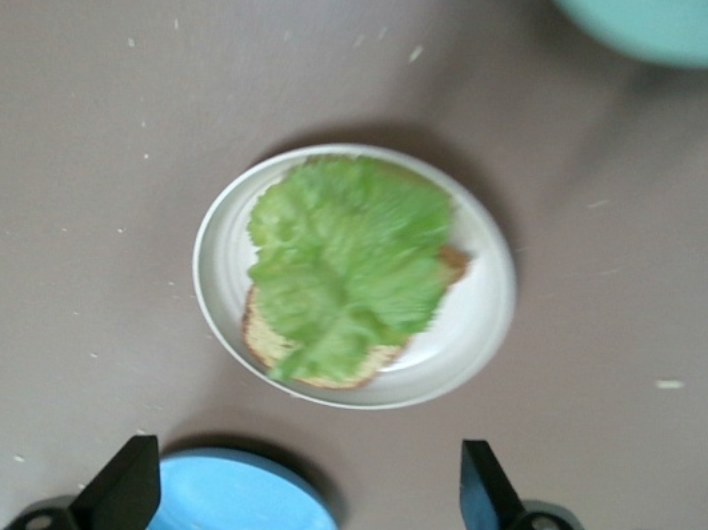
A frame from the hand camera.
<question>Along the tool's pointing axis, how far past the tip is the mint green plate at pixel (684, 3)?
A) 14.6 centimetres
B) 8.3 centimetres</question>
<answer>B) 8.3 centimetres</answer>
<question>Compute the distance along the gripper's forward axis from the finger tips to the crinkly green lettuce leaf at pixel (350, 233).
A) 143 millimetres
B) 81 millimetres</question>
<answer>A) 143 millimetres</answer>
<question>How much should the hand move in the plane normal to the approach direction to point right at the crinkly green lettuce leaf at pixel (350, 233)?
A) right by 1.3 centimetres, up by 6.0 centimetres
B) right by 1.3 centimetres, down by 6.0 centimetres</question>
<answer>A) right by 1.3 centimetres, up by 6.0 centimetres</answer>
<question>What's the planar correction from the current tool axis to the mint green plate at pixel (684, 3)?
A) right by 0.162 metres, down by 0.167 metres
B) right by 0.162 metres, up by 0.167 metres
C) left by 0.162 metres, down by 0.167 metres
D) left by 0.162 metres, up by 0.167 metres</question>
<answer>B) right by 0.162 metres, up by 0.167 metres</answer>
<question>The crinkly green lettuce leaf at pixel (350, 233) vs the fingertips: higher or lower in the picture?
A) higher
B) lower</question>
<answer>A) higher</answer>
